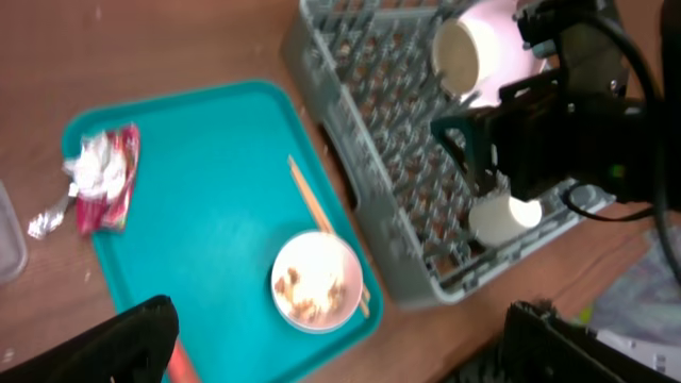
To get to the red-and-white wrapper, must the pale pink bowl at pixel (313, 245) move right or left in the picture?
left
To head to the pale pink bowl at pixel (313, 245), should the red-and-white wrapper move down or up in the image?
down
